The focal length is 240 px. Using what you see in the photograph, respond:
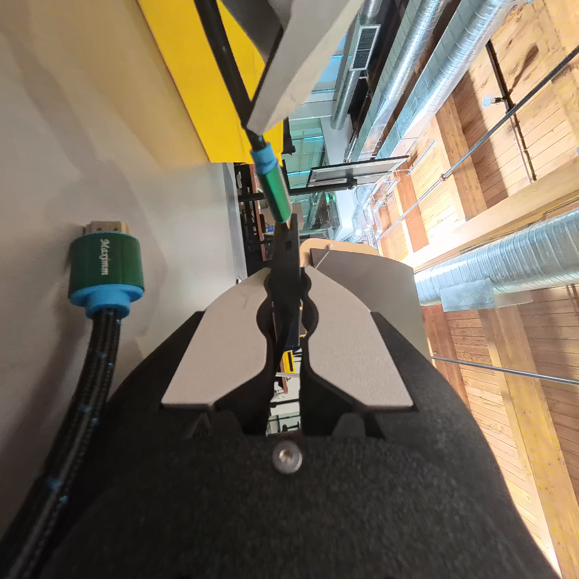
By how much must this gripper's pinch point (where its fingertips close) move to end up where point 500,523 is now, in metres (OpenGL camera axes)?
(0.039, -0.052, 0.099)

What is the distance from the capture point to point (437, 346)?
3.97 m

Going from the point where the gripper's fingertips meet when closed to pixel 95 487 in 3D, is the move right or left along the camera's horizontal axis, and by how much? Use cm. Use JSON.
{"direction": "left", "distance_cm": 3.8}

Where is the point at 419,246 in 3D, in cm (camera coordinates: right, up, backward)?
(226.7, 74.4, -423.3)

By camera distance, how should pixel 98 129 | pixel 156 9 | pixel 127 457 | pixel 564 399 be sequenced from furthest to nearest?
pixel 564 399
pixel 156 9
pixel 98 129
pixel 127 457

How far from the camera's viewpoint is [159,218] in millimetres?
159

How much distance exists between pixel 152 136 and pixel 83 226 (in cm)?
11.1

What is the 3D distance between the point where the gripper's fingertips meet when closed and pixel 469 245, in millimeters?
3424

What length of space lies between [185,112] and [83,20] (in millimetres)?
159

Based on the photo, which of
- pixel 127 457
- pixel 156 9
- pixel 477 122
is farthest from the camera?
pixel 477 122

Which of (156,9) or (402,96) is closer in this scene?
(156,9)

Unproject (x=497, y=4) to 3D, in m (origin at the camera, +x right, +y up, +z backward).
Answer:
(1.751, 2.400, -2.042)

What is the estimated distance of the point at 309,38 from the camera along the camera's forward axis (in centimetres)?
7.0

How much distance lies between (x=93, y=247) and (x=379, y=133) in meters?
5.42

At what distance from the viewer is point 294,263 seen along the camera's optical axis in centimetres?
11.4

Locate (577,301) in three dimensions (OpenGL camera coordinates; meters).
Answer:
(2.629, -0.109, -2.218)

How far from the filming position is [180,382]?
68 mm

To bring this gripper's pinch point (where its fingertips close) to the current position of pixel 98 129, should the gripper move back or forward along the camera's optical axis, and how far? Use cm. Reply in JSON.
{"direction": "back", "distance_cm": 3.4}

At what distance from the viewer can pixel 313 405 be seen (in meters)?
0.07

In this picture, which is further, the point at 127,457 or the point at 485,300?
the point at 485,300

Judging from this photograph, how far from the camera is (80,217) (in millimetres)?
91

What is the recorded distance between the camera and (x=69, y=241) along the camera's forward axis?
85mm

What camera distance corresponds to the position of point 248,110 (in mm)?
92

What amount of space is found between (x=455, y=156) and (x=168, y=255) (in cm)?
409.9

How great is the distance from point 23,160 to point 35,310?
4.5 cm

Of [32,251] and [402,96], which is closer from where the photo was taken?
[32,251]

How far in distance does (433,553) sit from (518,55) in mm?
4089
